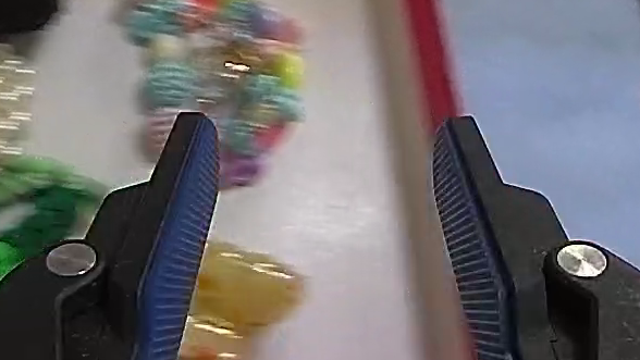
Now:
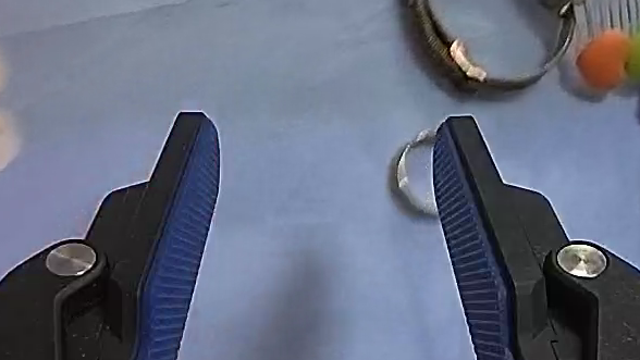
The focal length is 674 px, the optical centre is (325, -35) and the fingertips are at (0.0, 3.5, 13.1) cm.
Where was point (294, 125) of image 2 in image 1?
[594, 57]
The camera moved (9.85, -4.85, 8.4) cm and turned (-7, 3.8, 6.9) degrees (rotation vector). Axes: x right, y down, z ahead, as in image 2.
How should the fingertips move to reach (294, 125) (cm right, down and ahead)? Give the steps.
In image 1: (594, 57)
Lens distortion: too large to triangulate
Depth by eye ≈ 17.2 cm
Right of the camera = (x − centre x) × depth / focal length = (294 − 325) × 17.2 / 674 = -0.8 cm
Down from the camera = (y − centre y) × depth / focal length = (125 − (-35)) × 17.2 / 674 = 4.1 cm
Offset = (right, down, depth) − fingertips = (-0.8, 4.1, 17.2) − (0.0, 3.5, 13.1) = (-0.8, 0.6, 4.1) cm
If I closed now, would that point be between the fingertips? no
